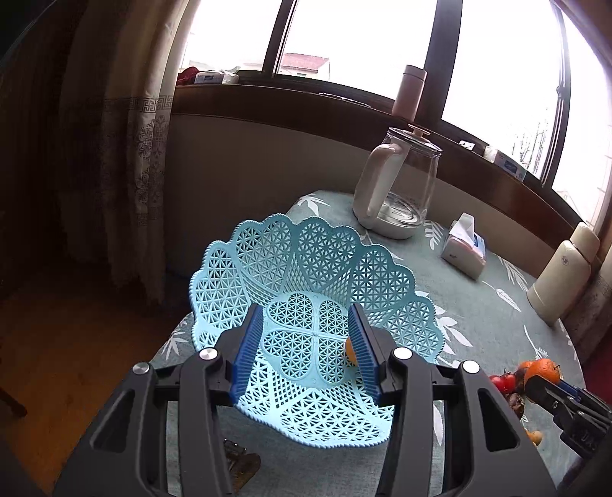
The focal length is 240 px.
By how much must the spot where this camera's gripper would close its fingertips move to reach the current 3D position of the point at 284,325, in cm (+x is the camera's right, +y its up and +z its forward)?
(-1.8, -3.3, 7.6)

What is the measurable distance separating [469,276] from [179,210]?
970 millimetres

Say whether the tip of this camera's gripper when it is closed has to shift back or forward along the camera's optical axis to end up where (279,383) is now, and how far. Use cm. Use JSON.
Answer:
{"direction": "forward", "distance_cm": 2.9}

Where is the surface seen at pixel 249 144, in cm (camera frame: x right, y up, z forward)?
(-16.3, 32.1, 64.6)

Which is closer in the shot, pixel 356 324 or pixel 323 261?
pixel 356 324

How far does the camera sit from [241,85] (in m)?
0.561

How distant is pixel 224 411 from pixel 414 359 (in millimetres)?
135

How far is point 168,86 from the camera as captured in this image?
1.734 ft

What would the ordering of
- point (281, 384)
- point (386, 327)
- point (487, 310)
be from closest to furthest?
point (281, 384) → point (386, 327) → point (487, 310)

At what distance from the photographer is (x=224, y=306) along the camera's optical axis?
0.560 feet

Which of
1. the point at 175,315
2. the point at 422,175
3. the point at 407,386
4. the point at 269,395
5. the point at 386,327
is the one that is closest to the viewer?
the point at 407,386

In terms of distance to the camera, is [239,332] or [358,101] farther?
[358,101]

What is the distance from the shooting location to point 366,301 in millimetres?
242

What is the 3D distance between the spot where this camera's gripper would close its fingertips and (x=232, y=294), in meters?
0.081

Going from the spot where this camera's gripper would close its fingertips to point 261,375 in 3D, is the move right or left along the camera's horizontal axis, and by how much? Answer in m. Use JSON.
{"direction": "left", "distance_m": 0.032}

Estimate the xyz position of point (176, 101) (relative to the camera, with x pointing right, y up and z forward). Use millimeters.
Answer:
(-458, 537, 628)

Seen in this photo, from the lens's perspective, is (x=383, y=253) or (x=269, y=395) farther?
(x=383, y=253)

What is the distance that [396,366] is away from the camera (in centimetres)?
7.0

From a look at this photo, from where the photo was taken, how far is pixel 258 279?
0.222m

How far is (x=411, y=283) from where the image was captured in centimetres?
22.4

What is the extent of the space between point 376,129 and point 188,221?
0.753 metres

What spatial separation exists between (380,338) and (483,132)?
2.809 ft

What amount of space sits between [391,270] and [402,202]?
22.6 centimetres

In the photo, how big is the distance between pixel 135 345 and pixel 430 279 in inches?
42.26

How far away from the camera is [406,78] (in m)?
0.449

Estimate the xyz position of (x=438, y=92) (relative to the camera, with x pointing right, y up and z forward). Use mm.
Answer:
(425, 501, 527)

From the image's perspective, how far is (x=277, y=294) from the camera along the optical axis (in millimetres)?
231
